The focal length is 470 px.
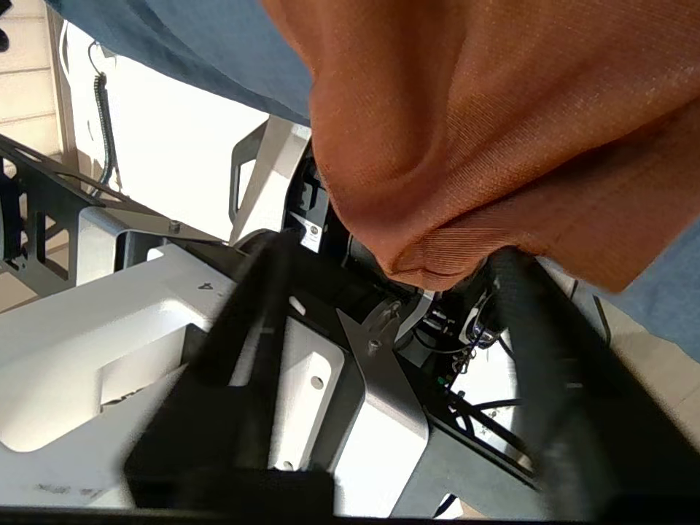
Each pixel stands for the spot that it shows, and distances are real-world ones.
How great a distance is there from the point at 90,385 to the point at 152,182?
1.118 metres

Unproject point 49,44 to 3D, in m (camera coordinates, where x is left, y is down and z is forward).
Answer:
(0.843, -0.612, 1.305)

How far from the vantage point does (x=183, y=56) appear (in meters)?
0.281

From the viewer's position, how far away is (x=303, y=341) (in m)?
0.349

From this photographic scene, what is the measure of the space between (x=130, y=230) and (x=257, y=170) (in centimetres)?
40.1

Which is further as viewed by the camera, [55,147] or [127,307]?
[55,147]

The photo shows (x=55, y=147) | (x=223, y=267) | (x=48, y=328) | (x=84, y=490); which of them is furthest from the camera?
(x=55, y=147)

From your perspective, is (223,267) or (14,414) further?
(223,267)

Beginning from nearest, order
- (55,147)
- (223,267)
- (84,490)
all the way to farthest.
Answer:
(84,490)
(223,267)
(55,147)

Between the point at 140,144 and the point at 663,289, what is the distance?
1380mm

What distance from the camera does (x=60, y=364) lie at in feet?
0.946

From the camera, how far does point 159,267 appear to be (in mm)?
377

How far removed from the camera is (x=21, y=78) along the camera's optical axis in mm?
1281

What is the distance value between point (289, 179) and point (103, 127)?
90.4 cm

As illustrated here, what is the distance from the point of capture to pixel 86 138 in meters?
1.459

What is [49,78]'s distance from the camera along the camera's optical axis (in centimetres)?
135.0

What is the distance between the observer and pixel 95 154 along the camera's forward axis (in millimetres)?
1463

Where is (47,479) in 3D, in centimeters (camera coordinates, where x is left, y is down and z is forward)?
(13.5, 9.7, 20.8)

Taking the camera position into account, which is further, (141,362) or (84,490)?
(141,362)

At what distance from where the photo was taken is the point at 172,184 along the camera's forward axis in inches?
49.98

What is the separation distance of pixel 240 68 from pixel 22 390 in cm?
22.3

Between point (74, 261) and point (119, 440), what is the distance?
298 millimetres

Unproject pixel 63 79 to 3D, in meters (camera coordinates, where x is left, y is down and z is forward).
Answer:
(0.850, -0.543, 1.380)
